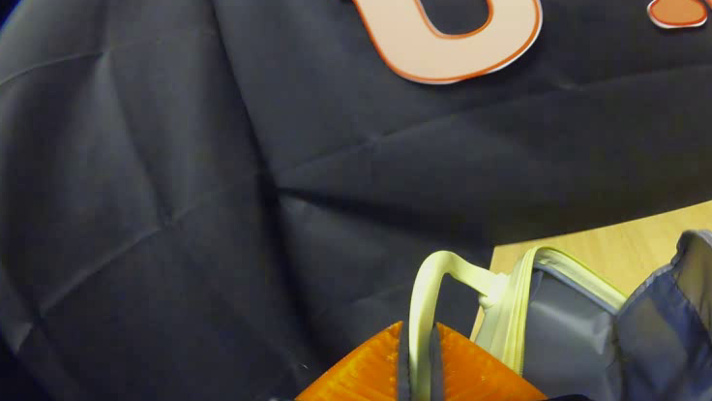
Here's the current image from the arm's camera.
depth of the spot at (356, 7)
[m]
The spot at (356, 7) sits about 0.466 metres away.

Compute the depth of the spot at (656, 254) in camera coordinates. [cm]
That's 34.2 centimetres.

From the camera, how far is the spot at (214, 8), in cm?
59.3 centimetres from the camera.

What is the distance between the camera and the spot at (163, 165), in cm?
Depth: 52.2 centimetres.

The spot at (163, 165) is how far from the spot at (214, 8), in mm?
Looks like 475 millimetres.

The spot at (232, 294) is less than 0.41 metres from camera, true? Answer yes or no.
No.

